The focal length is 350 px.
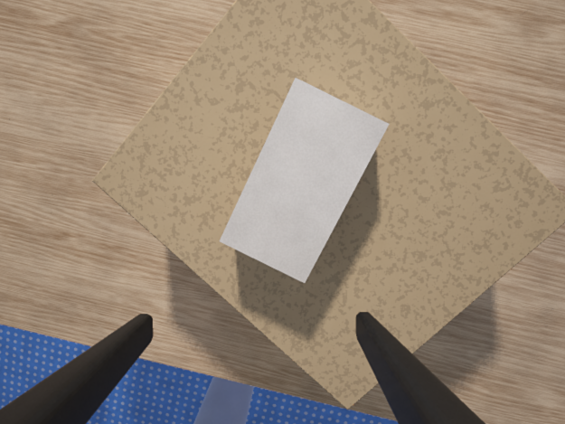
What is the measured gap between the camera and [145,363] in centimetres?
130.9

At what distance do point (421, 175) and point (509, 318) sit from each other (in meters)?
0.182

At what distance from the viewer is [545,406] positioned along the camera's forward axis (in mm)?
286

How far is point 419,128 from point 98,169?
9.50 inches

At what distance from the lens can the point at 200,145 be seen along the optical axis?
17.8 cm

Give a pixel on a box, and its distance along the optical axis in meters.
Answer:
[399,218], 0.177 meters

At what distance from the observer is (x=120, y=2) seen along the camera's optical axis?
0.255 m

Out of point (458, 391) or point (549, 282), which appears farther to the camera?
point (458, 391)

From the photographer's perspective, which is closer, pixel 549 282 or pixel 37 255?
pixel 549 282

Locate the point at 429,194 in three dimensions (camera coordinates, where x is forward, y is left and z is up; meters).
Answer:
(0.174, -0.074, 0.009)

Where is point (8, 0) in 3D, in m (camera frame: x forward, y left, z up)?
(0.260, 0.207, 0.160)

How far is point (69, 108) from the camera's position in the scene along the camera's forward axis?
0.271 m

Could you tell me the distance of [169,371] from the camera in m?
1.307

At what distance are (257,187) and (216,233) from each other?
0.049 meters

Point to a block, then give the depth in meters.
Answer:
(302,180), 0.147 meters

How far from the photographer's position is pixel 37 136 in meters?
0.277

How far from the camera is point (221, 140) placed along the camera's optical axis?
0.176 m

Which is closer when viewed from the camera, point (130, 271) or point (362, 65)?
point (362, 65)

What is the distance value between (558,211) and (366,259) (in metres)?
0.095
